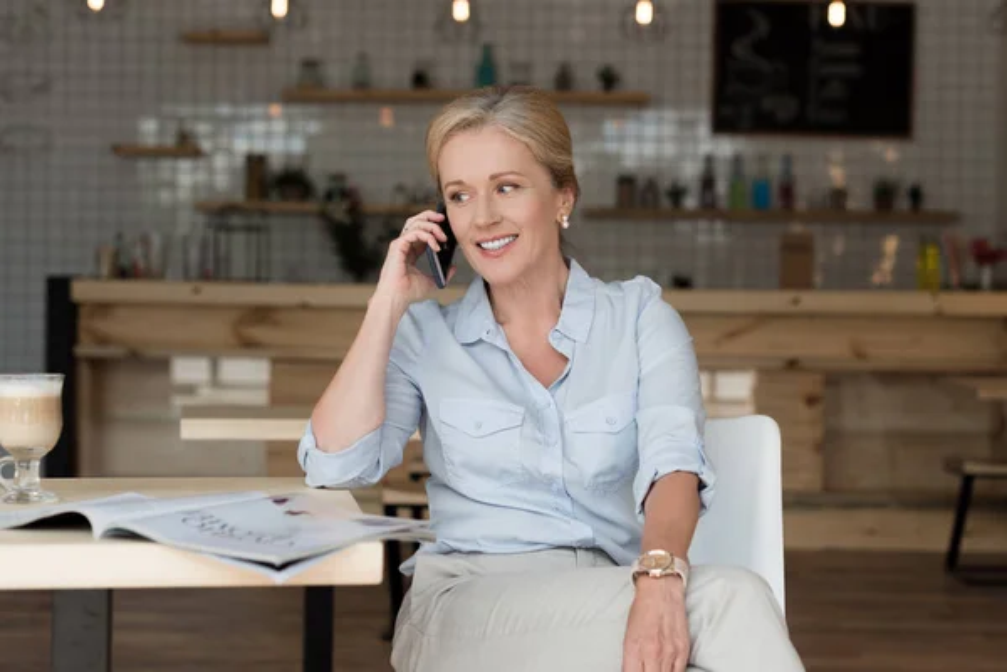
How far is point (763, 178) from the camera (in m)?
7.211
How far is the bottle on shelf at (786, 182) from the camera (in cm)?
720.3
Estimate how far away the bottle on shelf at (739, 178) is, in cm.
720.7
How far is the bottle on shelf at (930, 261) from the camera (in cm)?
591.8
